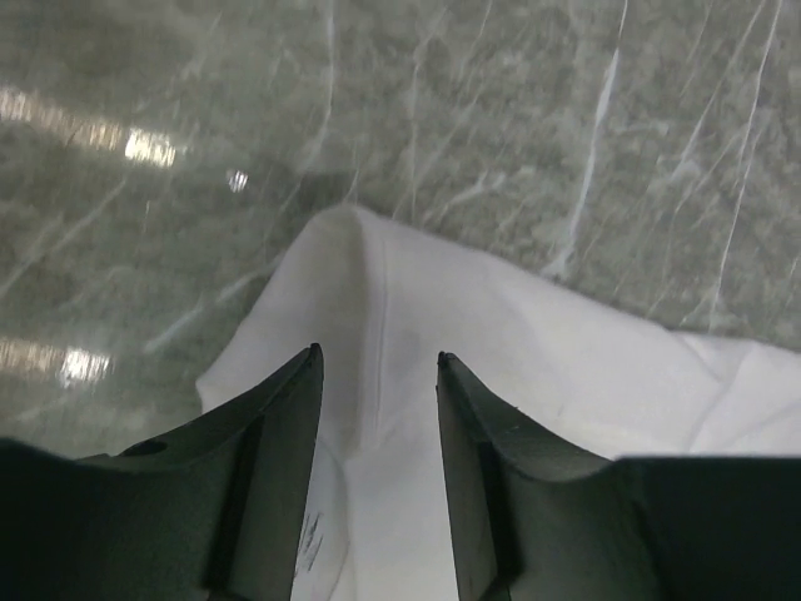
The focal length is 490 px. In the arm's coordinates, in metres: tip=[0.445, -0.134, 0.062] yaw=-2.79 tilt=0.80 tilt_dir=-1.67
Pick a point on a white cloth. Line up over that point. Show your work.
White cloth: at (388, 294)
Going straight down, the gripper lands at: (340, 332)
Error right in the picture ≈ 0.020 m
Error up in the picture ≈ 0.014 m
Picture right, in the arm's axes = (cos(yaw), sin(yaw)) = (cos(-2.79), sin(-2.79)) = (-0.939, -0.344)
Picture up, in the arm's axes = (-sin(yaw), cos(yaw)) = (0.344, -0.939)
Move = error right * picture right + error up * picture up = 0.020 * (-0.939, -0.344) + 0.014 * (0.344, -0.939) = (-0.014, -0.020) m
Target = tip + move = (0.445, -0.134) + (-0.014, -0.020) = (0.431, -0.154) m
Length of the move = sqrt((-0.014)^2 + (-0.020)^2) = 0.024 m
Lined up to begin with (within 0.02 m)? 0.024 >= 0.02, so no
